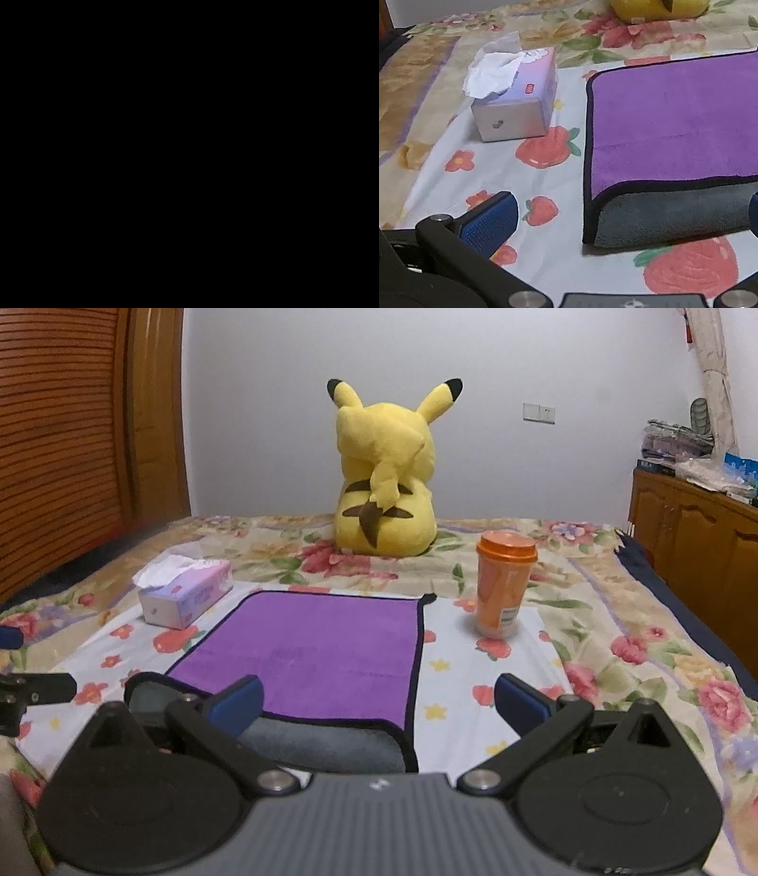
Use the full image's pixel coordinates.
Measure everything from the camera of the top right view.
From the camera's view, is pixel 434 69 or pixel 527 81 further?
pixel 434 69

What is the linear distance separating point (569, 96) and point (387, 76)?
43.3 centimetres

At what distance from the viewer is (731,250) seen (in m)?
0.265

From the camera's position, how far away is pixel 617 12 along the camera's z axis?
0.766 meters

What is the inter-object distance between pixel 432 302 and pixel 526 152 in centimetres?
36.5

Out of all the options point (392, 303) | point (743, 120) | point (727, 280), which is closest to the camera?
point (392, 303)

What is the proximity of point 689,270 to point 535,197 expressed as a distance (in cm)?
16.8

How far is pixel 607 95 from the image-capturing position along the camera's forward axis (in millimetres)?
485

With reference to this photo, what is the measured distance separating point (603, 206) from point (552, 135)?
0.178 metres

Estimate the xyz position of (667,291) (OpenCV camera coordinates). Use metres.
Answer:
(0.071, 0.107, 0.254)

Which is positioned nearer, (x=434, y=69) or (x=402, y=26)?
(x=434, y=69)

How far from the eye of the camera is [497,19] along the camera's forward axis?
914 mm

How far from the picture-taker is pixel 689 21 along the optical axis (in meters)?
0.681

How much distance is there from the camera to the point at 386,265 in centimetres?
7.3

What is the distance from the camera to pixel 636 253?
0.288 metres

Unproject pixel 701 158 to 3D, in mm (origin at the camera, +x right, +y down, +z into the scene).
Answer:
(136, 6, 354)

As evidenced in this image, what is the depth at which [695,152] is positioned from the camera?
1.188 ft
